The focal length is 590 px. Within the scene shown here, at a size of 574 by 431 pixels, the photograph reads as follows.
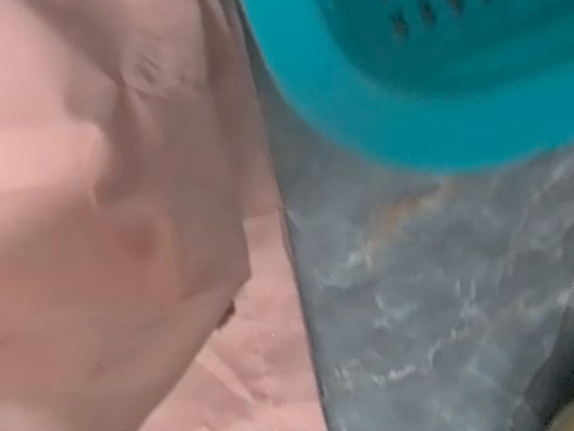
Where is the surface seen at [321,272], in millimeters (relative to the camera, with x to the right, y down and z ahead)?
(9, 19, 233)

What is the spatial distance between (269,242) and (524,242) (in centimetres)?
7.9

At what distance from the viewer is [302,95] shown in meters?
0.131

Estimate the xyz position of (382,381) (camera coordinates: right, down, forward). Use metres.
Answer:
(0.028, 0.053, 0.232)

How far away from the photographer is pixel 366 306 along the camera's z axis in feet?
0.763

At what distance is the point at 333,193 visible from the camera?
0.766ft

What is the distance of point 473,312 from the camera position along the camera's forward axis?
0.762 ft

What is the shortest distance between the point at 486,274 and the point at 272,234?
6.8cm

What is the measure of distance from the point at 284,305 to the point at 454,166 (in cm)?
11.4

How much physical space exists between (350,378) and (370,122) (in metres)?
0.124

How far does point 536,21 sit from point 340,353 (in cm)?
12.2

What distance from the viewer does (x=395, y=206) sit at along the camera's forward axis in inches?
9.18

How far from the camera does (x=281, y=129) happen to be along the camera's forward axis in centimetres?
23.4

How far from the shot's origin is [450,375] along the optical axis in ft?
0.761

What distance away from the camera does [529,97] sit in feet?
0.419

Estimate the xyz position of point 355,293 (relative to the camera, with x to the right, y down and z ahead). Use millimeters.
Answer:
(20, 25, 233)

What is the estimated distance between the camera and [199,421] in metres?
0.229

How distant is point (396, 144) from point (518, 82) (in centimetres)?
2.2
